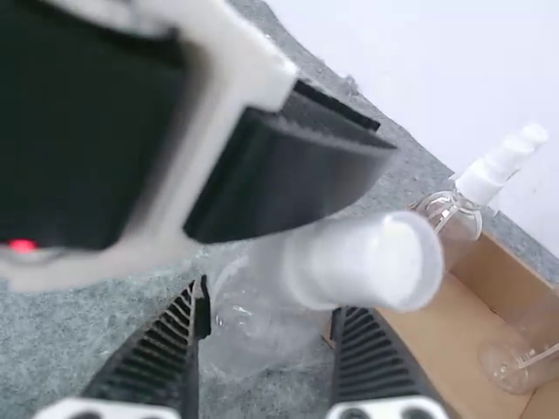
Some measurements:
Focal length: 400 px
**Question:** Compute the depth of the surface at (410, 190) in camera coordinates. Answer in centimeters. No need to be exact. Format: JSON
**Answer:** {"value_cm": 42}

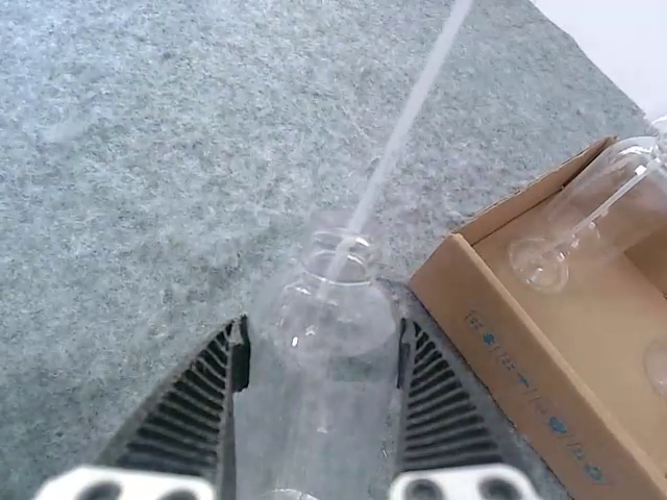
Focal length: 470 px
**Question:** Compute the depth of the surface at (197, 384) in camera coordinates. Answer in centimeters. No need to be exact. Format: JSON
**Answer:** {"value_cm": 10}

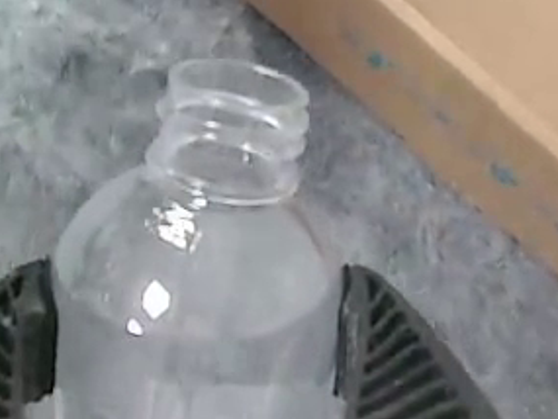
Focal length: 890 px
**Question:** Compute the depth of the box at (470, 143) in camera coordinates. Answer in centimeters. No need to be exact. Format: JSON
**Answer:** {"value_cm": 24}

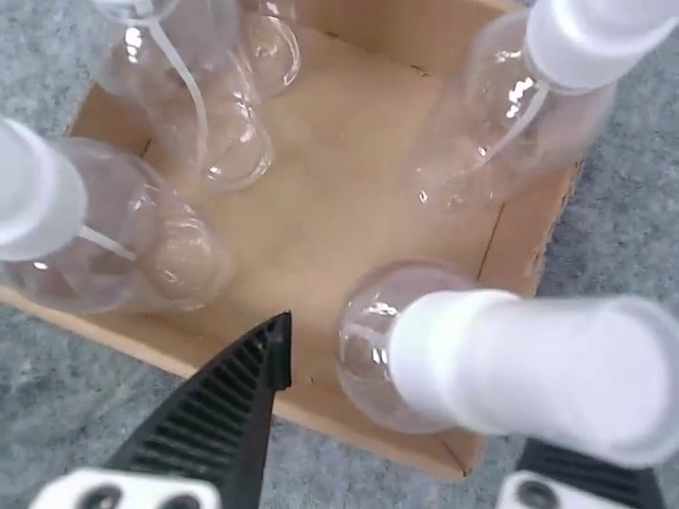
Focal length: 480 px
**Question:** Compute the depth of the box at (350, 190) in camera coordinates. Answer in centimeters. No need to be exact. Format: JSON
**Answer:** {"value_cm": 21}

